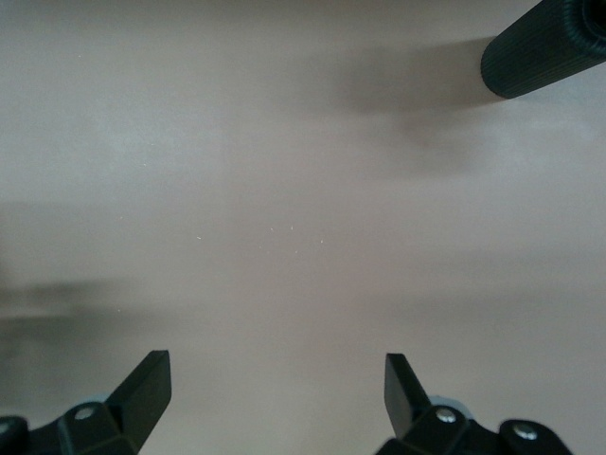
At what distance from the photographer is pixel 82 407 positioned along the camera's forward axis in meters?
0.12

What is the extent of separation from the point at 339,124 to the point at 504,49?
239 mm

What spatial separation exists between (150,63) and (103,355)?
49.1 cm

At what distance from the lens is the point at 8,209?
59.6 centimetres

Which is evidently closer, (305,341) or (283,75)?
(283,75)

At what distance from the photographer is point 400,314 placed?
0.61 meters

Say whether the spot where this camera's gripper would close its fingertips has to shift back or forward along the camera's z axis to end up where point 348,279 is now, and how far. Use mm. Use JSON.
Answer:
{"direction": "forward", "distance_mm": 436}

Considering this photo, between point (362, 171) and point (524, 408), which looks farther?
point (524, 408)

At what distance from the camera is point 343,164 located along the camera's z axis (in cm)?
57.4

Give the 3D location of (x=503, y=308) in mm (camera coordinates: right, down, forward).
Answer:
(327, 131, 601)

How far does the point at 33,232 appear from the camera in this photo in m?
0.60

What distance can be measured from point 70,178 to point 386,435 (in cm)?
68.6

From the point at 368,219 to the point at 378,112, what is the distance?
16.6 centimetres

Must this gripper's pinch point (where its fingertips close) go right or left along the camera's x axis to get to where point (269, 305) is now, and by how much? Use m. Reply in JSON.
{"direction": "left", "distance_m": 0.049}

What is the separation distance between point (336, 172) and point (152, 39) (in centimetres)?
34.7

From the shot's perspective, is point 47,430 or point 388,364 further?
point 388,364

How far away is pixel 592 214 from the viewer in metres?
0.58

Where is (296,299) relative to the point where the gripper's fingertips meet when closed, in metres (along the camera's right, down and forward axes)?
(-0.003, 0.056, 0.443)

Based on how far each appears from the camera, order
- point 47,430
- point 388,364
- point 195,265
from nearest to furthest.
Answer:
point 47,430 → point 388,364 → point 195,265

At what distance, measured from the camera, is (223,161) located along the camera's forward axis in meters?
0.58

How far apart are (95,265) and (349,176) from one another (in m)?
0.45

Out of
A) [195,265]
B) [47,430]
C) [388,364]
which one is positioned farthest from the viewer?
[195,265]

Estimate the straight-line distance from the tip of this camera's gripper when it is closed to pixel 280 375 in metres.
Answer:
0.50

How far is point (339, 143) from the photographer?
22.44 inches

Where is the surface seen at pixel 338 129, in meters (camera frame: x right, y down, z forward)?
(0.051, -0.154, 0.567)

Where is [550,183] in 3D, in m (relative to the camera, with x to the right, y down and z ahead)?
(0.386, -0.072, 0.571)

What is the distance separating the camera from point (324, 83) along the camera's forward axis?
0.56 metres
